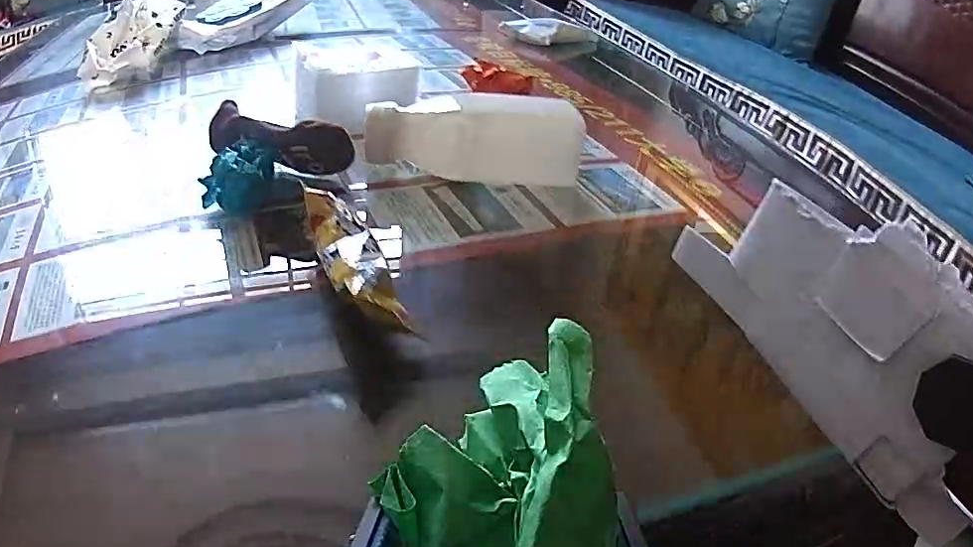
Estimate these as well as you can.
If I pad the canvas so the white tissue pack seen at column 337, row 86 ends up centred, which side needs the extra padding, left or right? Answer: Left.
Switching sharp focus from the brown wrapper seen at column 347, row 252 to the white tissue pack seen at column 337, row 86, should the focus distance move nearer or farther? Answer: Farther.
